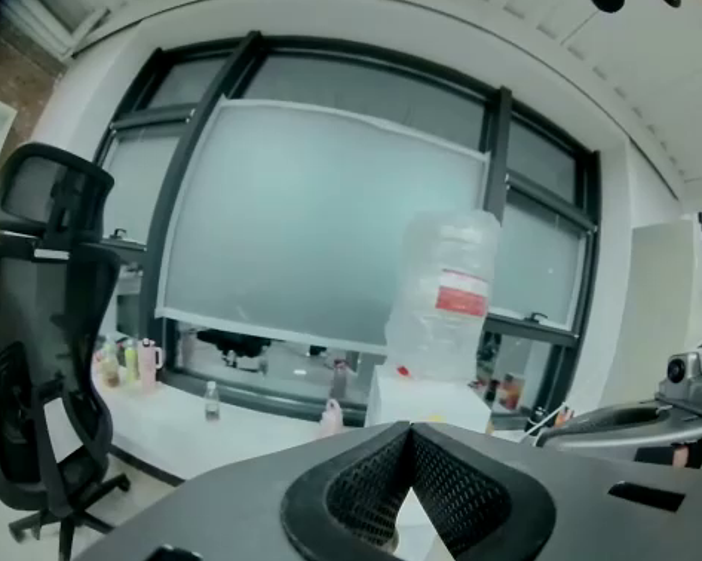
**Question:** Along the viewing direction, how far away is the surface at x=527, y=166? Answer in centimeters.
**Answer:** Relative to the camera, the surface at x=527, y=166 sits at a depth of 114.7 centimeters.

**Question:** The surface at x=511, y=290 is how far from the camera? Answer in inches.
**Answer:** The z-distance from the camera to the surface at x=511, y=290 is 41.4 inches.

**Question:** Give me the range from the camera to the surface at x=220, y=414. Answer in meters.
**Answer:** Relative to the camera, the surface at x=220, y=414 sits at a depth of 0.919 meters.

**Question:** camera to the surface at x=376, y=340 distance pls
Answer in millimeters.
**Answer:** The distance from the camera to the surface at x=376, y=340 is 1090 millimeters.

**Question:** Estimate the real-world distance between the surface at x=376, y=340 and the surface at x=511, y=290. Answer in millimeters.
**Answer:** The distance separating the surface at x=376, y=340 and the surface at x=511, y=290 is roughly 811 millimeters.

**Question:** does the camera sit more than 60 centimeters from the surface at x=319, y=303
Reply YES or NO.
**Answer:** YES

